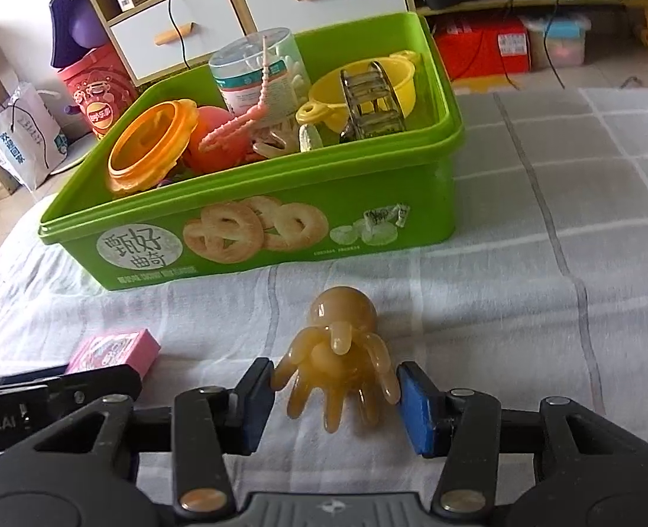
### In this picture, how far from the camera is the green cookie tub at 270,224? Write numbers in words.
eight inches

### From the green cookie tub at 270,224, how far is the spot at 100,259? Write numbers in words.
five inches

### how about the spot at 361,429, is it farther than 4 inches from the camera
yes

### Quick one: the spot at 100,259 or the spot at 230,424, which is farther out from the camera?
the spot at 100,259

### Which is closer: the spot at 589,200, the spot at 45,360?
the spot at 589,200

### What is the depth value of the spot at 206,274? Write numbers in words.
ten inches

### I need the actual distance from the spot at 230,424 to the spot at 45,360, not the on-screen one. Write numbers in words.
nine inches

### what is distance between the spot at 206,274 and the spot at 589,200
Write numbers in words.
eight inches

